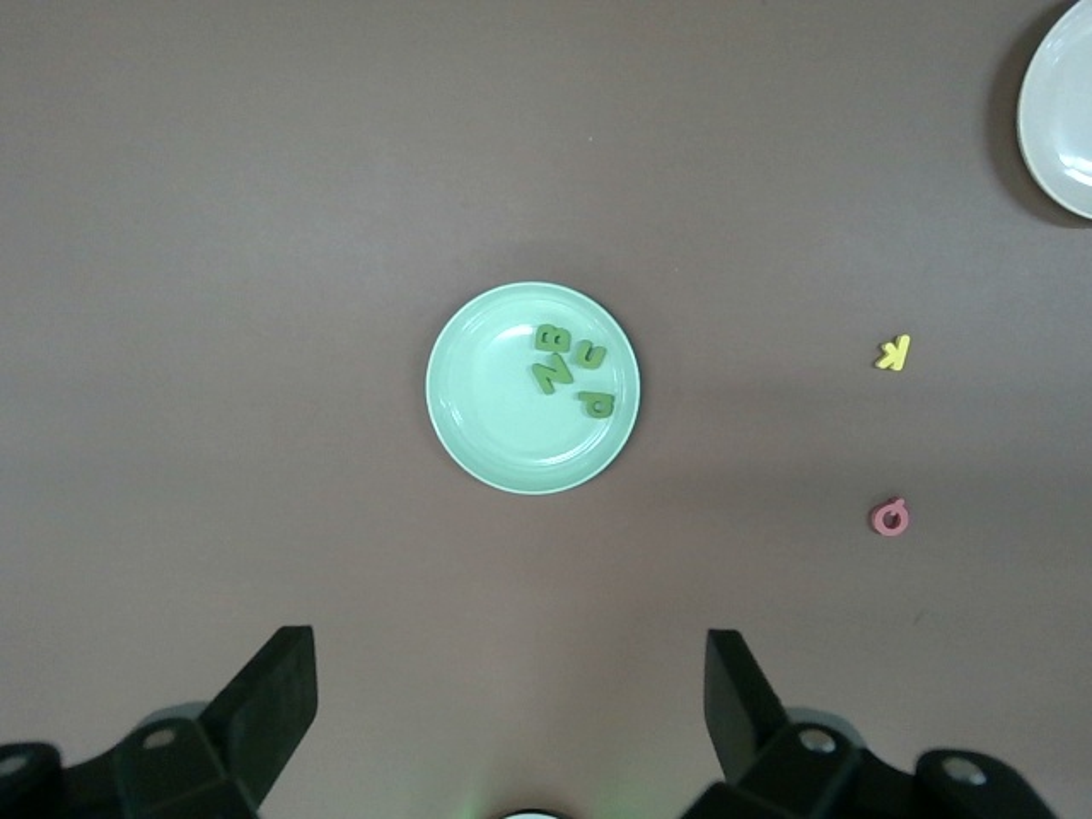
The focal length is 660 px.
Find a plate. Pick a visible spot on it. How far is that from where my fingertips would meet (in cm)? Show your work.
Where the fingertips would meet: at (510, 666), depth ≈ 16.4 cm
Plate: at (533, 383), depth ≈ 63.7 cm
Forward = object depth - fingertip depth = 63.7 - 16.4 = 47.3 cm
Right of the fingertips ≈ -0.7 cm
Down from the fingertips ≈ -9.5 cm
Straight-line distance = √(forward² + right² + down²) = √(47.3² + (-0.7)² + (-9.5)²) = 48.2 cm
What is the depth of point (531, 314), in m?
0.624
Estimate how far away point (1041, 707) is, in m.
0.674
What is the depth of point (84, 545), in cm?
69.0
